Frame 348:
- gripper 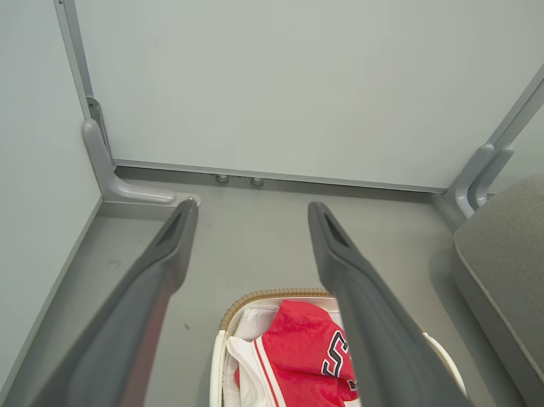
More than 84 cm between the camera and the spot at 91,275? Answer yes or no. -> no
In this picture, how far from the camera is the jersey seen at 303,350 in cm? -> The camera is 37.2 cm from the jersey seen at 303,350.
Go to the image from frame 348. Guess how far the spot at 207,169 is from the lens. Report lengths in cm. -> The spot at 207,169 sits about 69.6 cm away.
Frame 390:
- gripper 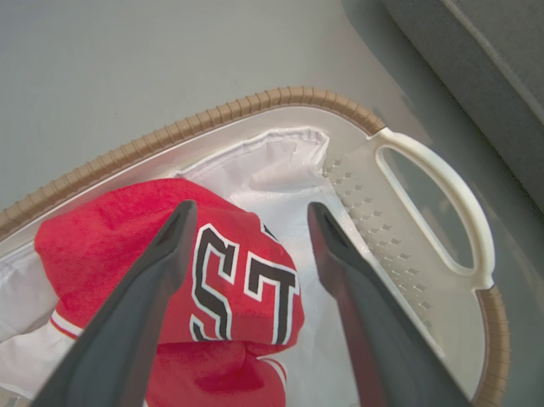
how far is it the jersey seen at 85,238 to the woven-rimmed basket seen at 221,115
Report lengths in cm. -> Estimated: 10.0 cm.
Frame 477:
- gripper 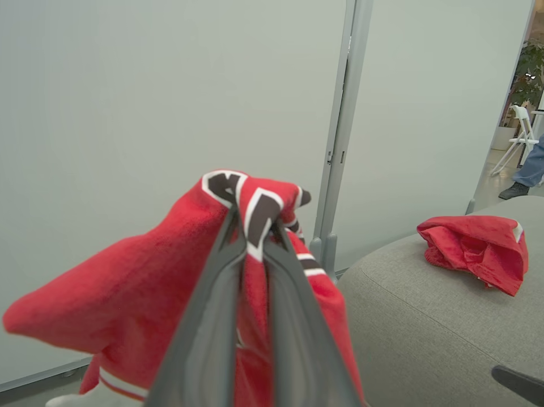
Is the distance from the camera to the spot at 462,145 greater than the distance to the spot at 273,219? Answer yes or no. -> yes
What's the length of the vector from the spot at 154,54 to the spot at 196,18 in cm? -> Approximately 9.9 cm.
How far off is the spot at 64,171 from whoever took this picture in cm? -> About 41.9 cm.
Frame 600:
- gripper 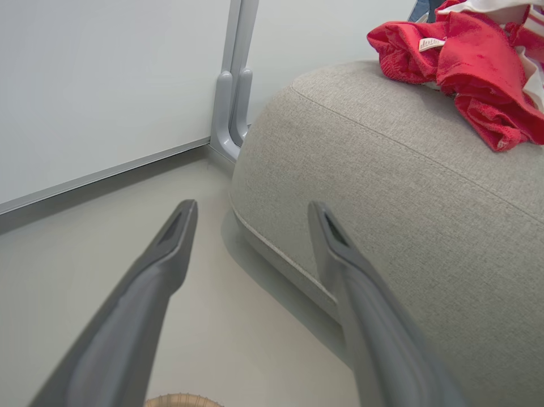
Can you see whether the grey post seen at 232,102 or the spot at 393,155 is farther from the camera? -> That would be the grey post seen at 232,102.
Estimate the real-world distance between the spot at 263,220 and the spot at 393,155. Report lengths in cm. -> ~19.5 cm
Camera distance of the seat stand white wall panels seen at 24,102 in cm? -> The depth is 32.5 cm.
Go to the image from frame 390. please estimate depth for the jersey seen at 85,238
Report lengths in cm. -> Close to 13.2 cm.
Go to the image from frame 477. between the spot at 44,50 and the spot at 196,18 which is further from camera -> Farther: the spot at 196,18
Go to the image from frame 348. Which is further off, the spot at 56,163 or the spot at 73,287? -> The spot at 73,287 is the farther one.
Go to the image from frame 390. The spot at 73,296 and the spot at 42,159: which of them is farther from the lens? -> The spot at 42,159.
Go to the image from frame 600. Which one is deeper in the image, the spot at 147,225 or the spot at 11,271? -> It would be the spot at 147,225.
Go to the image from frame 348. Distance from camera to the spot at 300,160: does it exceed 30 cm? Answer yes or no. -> yes
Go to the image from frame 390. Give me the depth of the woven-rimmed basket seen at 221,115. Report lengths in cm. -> Maybe 16.1 cm.
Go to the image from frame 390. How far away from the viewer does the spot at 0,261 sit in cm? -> I'd estimate 12.9 cm.
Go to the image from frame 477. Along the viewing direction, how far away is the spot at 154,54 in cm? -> About 43.4 cm from the camera.
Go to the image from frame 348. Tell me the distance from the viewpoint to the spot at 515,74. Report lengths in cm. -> Approximately 61.3 cm.
